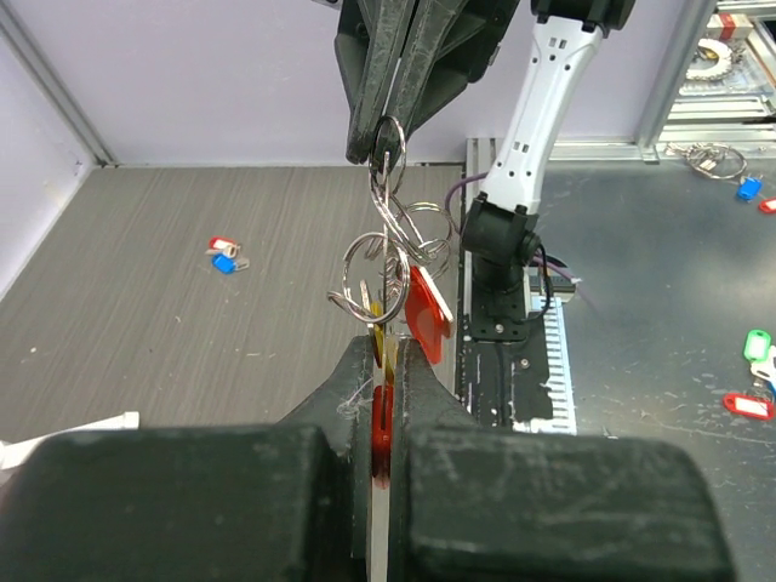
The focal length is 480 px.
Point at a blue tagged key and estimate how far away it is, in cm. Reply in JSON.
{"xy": [224, 263], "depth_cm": 72.2}
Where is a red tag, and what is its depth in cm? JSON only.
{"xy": [742, 405], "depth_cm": 52.1}
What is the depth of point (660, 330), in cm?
58.9
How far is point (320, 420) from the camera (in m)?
0.083
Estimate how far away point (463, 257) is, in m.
0.687
